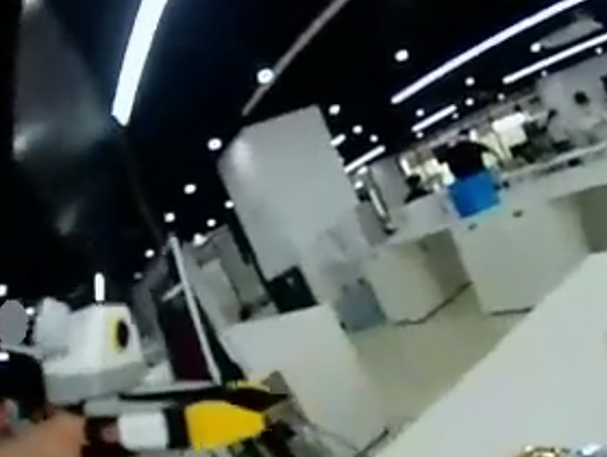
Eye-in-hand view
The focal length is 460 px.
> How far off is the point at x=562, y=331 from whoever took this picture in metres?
It's about 0.70 m away.
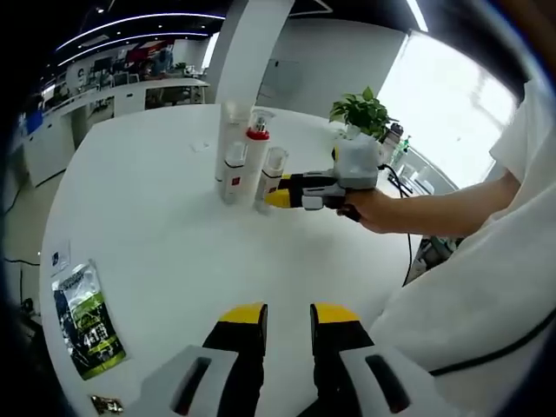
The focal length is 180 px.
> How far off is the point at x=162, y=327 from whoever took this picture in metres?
It's about 0.15 m away.
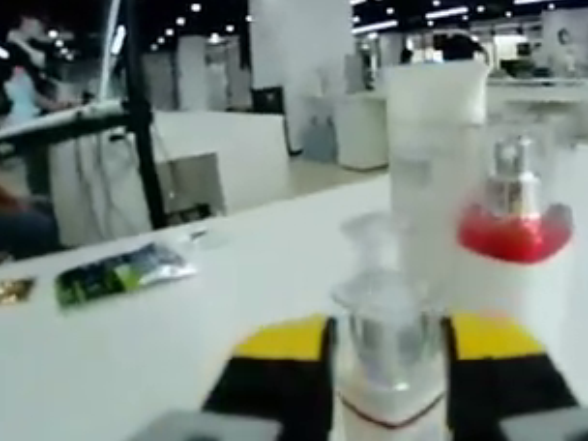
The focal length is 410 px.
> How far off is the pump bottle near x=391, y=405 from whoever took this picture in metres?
It's about 0.10 m away.
